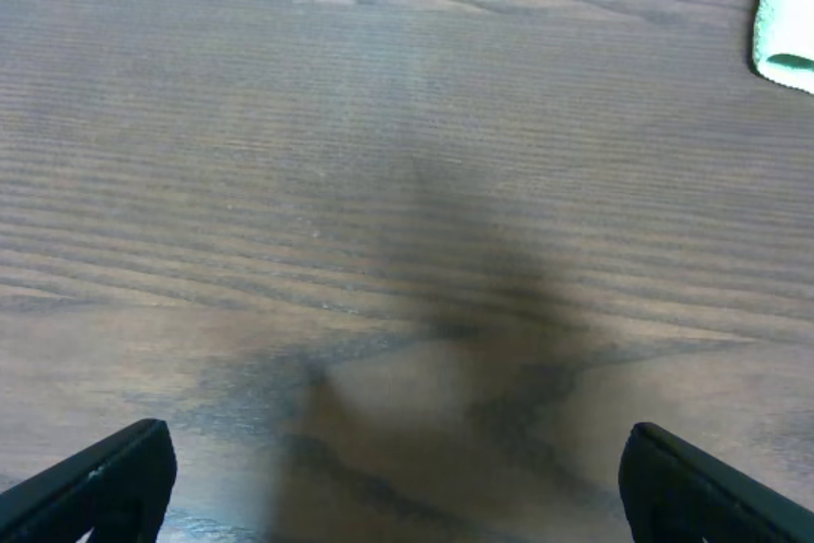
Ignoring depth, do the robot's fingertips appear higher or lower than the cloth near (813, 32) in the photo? lower
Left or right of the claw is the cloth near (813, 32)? right
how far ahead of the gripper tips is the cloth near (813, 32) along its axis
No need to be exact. 21 centimetres
